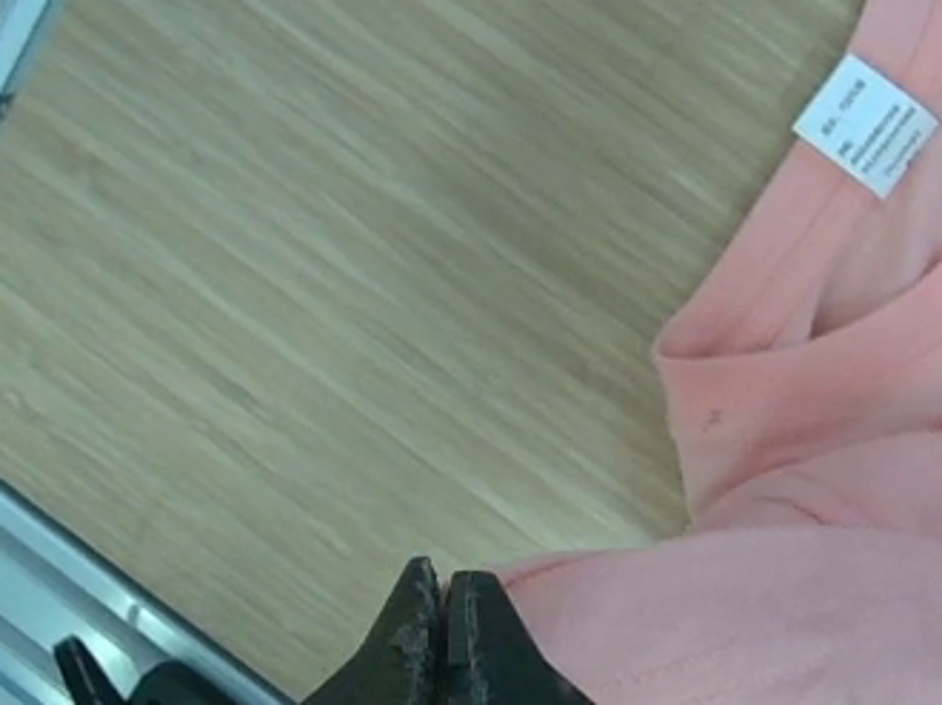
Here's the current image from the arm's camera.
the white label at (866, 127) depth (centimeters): 31
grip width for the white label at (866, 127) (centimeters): 3
